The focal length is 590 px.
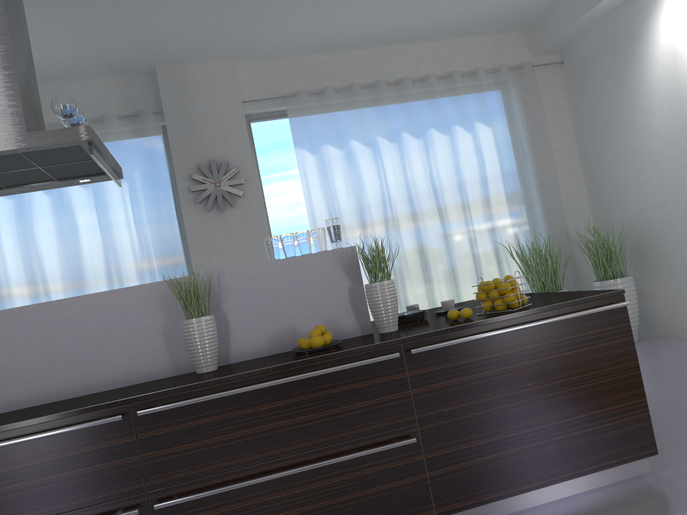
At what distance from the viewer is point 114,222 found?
18.4 feet

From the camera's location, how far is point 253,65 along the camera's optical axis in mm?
6030

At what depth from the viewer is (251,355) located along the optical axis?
2840 mm

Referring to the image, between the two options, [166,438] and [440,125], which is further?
[440,125]

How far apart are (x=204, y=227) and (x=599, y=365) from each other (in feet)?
13.0

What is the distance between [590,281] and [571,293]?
3.89 m

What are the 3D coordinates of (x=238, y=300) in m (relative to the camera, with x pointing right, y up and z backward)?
(-0.50, -0.20, -2.85)

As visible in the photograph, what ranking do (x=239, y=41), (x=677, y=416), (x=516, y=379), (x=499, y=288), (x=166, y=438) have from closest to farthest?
(x=166, y=438), (x=516, y=379), (x=499, y=288), (x=677, y=416), (x=239, y=41)

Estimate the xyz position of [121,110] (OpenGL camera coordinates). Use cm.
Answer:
(-215, 142, -574)

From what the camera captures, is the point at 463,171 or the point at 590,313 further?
the point at 463,171

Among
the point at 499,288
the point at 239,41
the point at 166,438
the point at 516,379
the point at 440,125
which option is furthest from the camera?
the point at 440,125

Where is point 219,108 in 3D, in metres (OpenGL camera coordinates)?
(-1.20, 1.44, -5.78)

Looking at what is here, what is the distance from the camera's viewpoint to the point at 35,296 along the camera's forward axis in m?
5.38

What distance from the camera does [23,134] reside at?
2778mm

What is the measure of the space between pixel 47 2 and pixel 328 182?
112 inches

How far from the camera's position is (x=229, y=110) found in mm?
5797

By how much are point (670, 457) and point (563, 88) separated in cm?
489

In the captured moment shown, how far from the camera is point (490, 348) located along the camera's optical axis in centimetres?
258

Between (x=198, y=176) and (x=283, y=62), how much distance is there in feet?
4.98

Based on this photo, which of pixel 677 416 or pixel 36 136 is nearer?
pixel 36 136

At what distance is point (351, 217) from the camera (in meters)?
6.02

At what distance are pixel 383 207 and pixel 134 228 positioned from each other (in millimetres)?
2430

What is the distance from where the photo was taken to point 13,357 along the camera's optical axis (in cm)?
264
